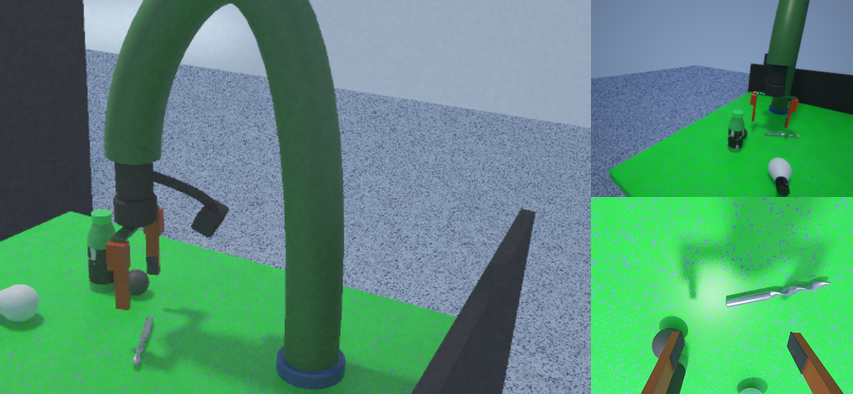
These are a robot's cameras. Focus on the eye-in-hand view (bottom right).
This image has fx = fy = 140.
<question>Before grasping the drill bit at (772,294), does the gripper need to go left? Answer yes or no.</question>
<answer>no</answer>
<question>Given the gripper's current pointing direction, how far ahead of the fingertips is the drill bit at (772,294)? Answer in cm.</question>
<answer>around 4.7 cm</answer>
